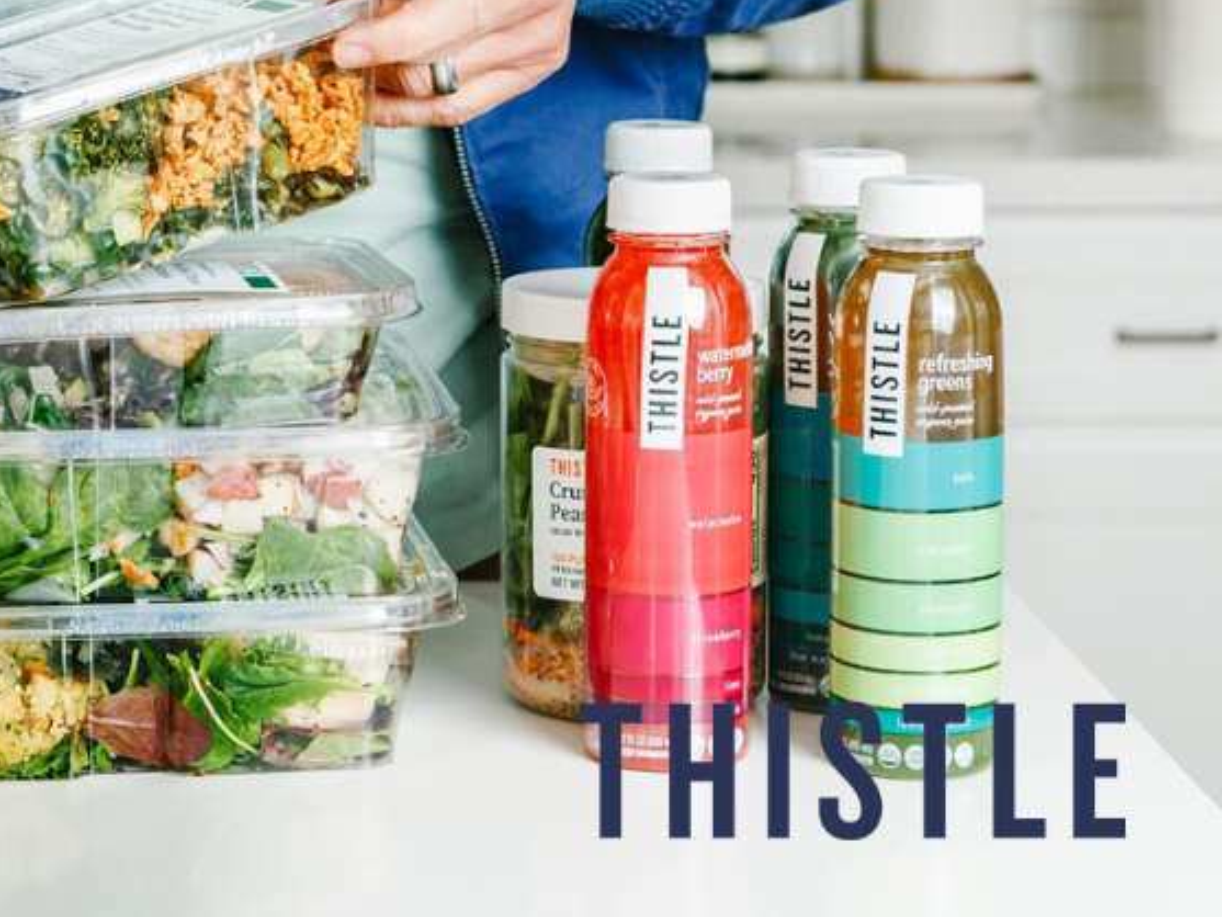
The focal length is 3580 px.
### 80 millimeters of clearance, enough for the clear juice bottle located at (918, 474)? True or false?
True.

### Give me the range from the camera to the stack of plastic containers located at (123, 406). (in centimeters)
It's roughly 110.3 centimeters from the lens.

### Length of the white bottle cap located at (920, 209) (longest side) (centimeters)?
It's about 3.6 centimeters long.

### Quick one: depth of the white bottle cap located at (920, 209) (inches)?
I'd estimate 41.4 inches.

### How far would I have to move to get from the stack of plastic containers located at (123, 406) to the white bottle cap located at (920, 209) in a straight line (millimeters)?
Estimated: 248 millimeters.

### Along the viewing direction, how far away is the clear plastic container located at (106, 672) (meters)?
I'd estimate 1.108 meters.

